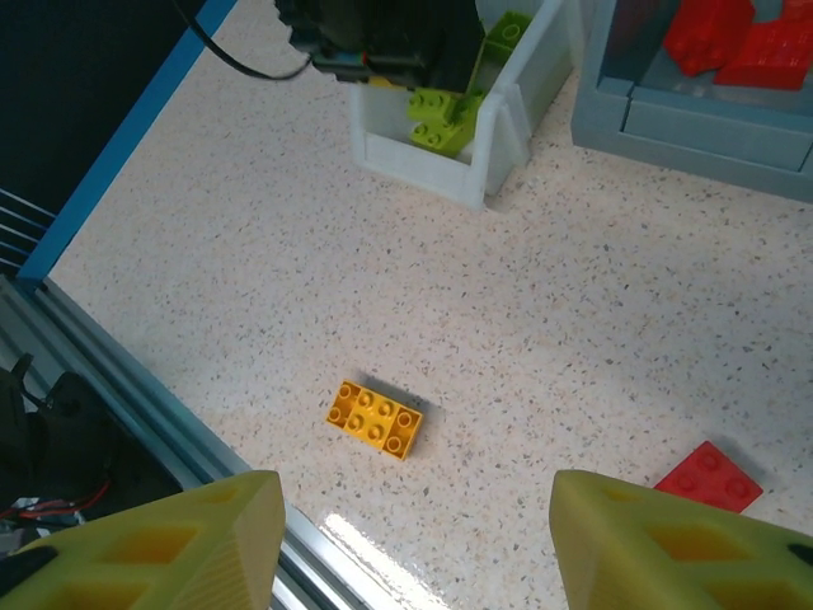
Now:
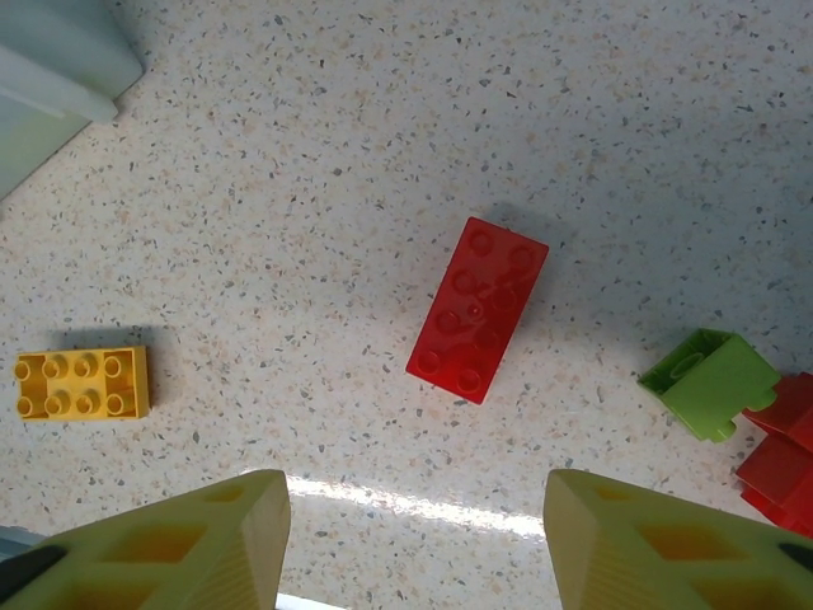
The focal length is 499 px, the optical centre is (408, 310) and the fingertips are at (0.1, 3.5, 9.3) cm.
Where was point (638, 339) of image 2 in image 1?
out of view
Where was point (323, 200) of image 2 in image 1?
[591, 375]
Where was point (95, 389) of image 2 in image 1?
[383, 427]
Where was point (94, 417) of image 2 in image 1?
[372, 444]
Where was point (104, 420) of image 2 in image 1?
[376, 449]
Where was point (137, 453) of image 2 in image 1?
[379, 481]
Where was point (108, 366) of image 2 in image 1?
[401, 418]
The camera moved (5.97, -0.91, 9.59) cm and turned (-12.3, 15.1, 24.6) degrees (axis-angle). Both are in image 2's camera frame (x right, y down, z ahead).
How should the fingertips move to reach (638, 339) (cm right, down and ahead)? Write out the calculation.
Same point in image 1: out of view, so can't triangulate
Estimated depth ~ 19.0 cm
Right of the camera = (x - centre x) * depth / focal length = (638 - 408) * 19.0 / 499 = 8.8 cm
Down from the camera = (y - centre y) * depth / focal length = (339 - 310) * 19.0 / 499 = 1.1 cm
From the fingertips = (right, down, depth) - fingertips = (8.8, 1.1, 19.0) - (0.1, 3.5, 9.3) = (8.7, -2.4, 9.7) cm
Would the fingertips close on that exact spot? no
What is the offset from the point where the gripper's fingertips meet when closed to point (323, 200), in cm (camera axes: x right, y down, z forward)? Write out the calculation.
Same point in image 1: (591, 375)
Lens distortion: small
With the camera's turn undone = (591, 375) rotated by (12.3, -15.1, -24.6) degrees = (444, 218)
Parallax in x = 444 - 323 = 121 px
Pixels from centre = 444 - 408 = 36 px
Depth = (focal length * move right - pixels from centre * move ahead) / parallax = (499 * 5.97 - 36 * 9.59) / 121 = (2979.03 - 345.24) / 121 = 2633.79 / 121 = 21.8 cm
Right of the camera = (x - centre x) * depth / focal length = (323 - 408) * 21.8 / 499 = -3.7 cm
Down from the camera = (y - centre y) * depth / focal length = (200 - 310) * 21.8 / 499 = -4.8 cm
From the fingertips = (right, down, depth) - fingertips = (-3.7, -4.8, 21.8) - (0.1, 3.5, 9.3) = (-3.8, -8.3, 12.5) cm
Would the fingertips close on that exact spot? no
